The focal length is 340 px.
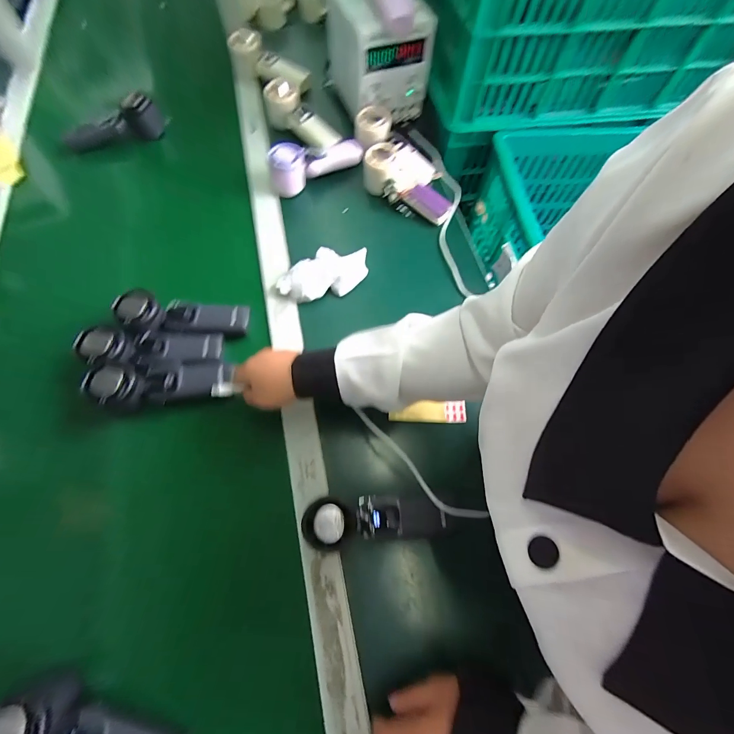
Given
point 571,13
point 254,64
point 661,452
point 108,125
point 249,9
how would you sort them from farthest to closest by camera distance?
point 249,9 → point 254,64 → point 108,125 → point 571,13 → point 661,452

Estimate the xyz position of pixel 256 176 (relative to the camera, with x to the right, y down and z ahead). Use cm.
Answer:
(-19.3, -33.3, 59.7)

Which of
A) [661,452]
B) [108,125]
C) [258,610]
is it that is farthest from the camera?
[108,125]

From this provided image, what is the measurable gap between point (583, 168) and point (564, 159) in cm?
5.9

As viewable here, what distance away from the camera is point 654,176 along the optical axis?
0.15 m

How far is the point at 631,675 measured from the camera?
0.16 metres

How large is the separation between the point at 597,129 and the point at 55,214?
1073 mm

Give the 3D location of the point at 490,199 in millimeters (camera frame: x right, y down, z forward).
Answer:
(231, -313, 639)

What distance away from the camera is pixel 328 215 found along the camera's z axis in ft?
1.91

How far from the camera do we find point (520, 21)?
475 mm

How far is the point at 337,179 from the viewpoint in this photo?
0.60 meters

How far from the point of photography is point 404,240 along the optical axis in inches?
21.81

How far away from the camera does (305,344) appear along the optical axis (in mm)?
504

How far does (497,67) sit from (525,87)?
68 mm

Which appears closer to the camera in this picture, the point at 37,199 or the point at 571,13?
the point at 571,13

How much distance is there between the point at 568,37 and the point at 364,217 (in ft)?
1.25

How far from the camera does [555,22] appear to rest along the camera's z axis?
476 mm

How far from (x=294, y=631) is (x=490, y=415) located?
14.73 inches

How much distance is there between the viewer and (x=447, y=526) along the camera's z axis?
1.206 feet

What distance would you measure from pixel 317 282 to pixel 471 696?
505 millimetres

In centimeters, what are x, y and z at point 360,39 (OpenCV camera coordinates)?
(-1.0, -50.3, 52.5)

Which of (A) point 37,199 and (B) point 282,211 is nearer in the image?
(B) point 282,211

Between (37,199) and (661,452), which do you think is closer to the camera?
(661,452)
